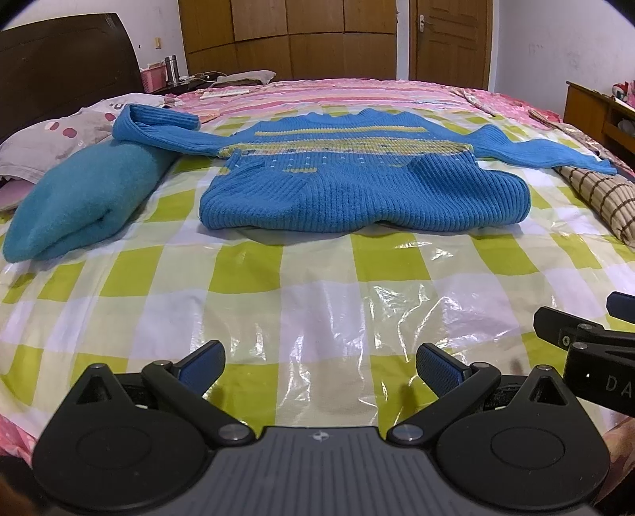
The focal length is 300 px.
What's the depth of the checked plastic sheet seen at 318,286 in this frame, in mm?
205mm.

How far is the folded teal garment seen at 79,203 from where the picture was taken, in mm?
235mm.

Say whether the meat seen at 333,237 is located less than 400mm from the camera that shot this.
Meat not visible.

How far off is pixel 173,50 from pixel 539,458, in mm?
2540mm.

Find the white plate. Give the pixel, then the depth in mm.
Can't see any white plate.

